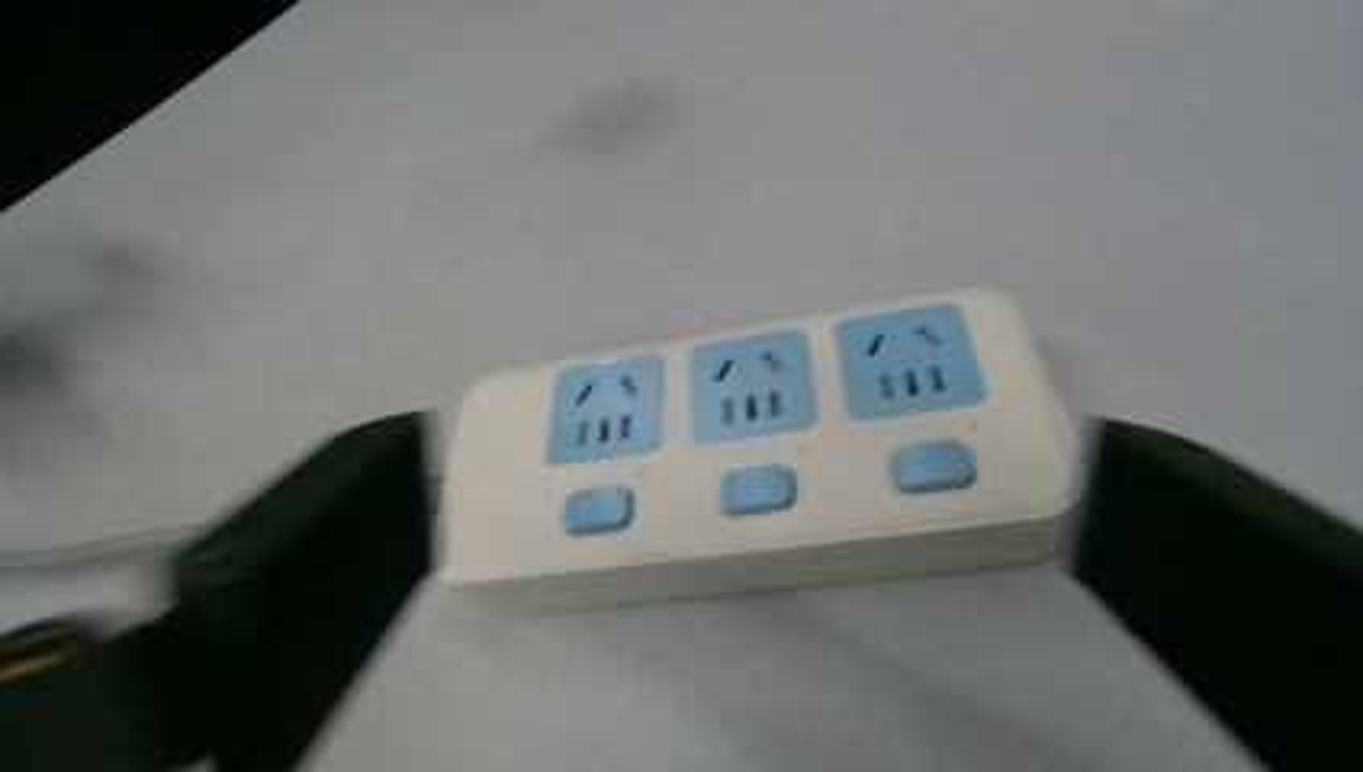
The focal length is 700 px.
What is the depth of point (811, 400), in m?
0.185
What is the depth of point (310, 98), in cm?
46.3
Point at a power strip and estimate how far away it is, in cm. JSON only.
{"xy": [834, 445], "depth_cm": 17.6}
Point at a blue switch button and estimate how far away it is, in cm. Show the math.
Position in the image: (930, 464)
Edge pixels: (891, 471), (971, 462)
Apparent size = √((971 − 891)² + (471 − 462)²) = 81 px
Physical size ≈ 1.8 cm
Depth = focal length × physical size / apparent size = 700 × 1.8 / 81 = 15.6 cm
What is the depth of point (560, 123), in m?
0.353
